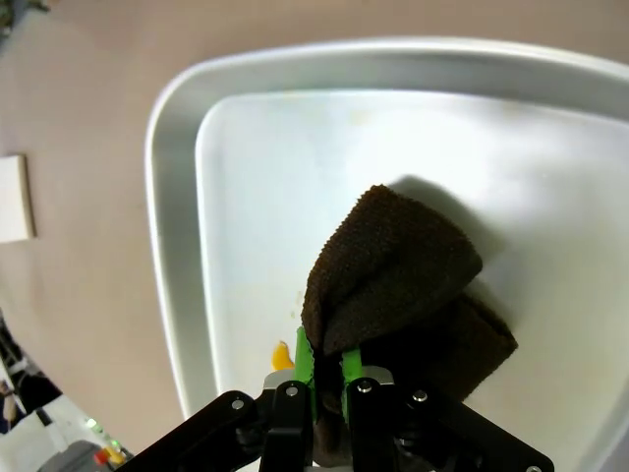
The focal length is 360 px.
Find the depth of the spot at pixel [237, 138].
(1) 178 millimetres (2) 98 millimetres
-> (1) 178 millimetres
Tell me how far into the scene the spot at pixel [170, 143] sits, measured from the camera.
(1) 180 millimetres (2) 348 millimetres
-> (1) 180 millimetres
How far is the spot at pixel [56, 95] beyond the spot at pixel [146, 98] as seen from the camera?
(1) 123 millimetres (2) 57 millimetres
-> (2) 57 millimetres
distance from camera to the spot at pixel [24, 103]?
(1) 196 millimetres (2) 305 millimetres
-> (2) 305 millimetres
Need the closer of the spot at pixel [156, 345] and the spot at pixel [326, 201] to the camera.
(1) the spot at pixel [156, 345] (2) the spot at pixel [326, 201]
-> (2) the spot at pixel [326, 201]
